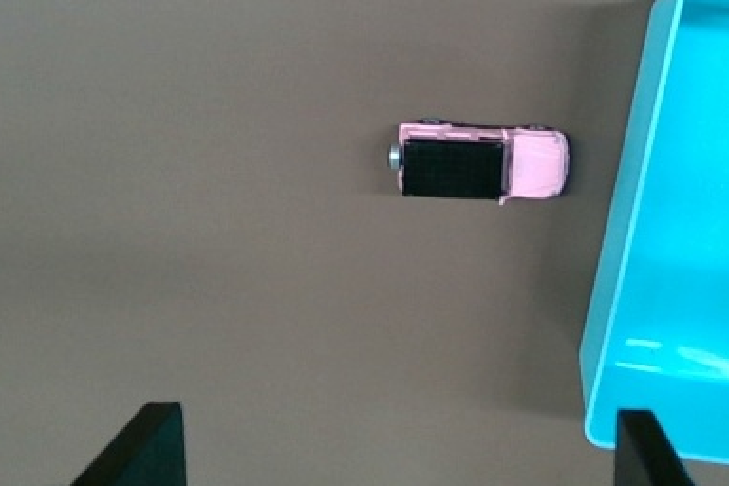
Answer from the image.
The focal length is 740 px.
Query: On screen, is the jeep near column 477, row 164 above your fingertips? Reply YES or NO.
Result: YES.
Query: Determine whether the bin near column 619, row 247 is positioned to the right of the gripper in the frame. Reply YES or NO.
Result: YES.
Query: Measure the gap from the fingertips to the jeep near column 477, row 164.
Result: 0.356 metres.
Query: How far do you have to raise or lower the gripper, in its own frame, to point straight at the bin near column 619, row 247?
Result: Down: 0.036 metres.
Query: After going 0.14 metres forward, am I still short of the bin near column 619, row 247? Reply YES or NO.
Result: YES.
